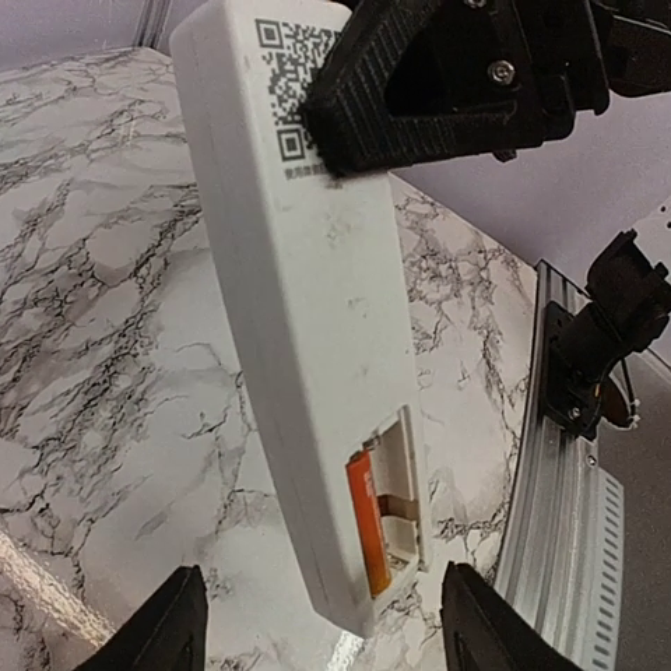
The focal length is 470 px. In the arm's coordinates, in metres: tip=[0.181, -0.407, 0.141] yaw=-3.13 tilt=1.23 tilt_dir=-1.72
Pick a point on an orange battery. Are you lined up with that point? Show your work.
Orange battery: at (361, 482)
Spot straight below the gripper: (210, 651)
Error right in the image ≈ 0.002 m
Error up in the image ≈ 0.020 m
Image right, in the arm's axes = (cos(yaw), sin(yaw)) = (cos(-3.13), sin(-3.13)) = (-1.000, -0.012)
Image up, in the arm's axes = (-sin(yaw), cos(yaw)) = (0.012, -1.000)
Move = error right * image right + error up * image up = 0.002 * (-1.000, -0.012) + 0.020 * (0.012, -1.000) = (-0.002, -0.020) m
Target = tip + move = (0.181, -0.407) + (-0.002, -0.020) = (0.179, -0.427) m
Distance to move = sqrt((-0.002)^2 + (-0.020)^2) = 0.02010 m
Lined up (within 0.02 m)? 0.02010 >= 0.02, so no
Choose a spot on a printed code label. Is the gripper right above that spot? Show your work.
Printed code label: at (297, 48)
Spot straight below the gripper: (210, 651)
Error right in the image ≈ -0.038 m, ignoring height (the point only appears right of the landing spot because of the viewpoint)
Error up in the image ≈ 0.057 m
Image right, in the arm's axes = (cos(yaw), sin(yaw)) = (cos(-3.13), sin(-3.13)) = (-1.000, -0.012)
Image up, in the arm's axes = (-sin(yaw), cos(yaw)) = (0.012, -1.000)
Move = error right * image right + error up * image up = -0.038 * (-1.000, -0.012) + 0.057 * (0.012, -1.000) = (0.039, -0.057) m
Target = tip + move = (0.181, -0.407) + (0.039, -0.057) = (0.220, -0.464) m
Distance to move = sqrt(0.039^2 + (-0.057)^2) = 0.069 m
Lined up (within 0.02 m)? 0.069 >= 0.02, so no
